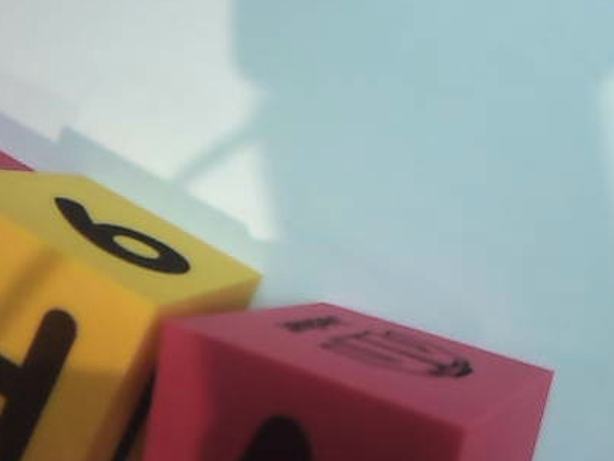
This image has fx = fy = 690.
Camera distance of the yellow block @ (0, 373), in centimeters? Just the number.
11.6

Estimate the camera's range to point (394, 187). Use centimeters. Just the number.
14.4

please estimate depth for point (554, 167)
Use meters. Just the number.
0.135

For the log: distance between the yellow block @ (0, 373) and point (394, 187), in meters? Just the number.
0.082

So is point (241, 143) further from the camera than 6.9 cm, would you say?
Yes

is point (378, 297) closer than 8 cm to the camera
No

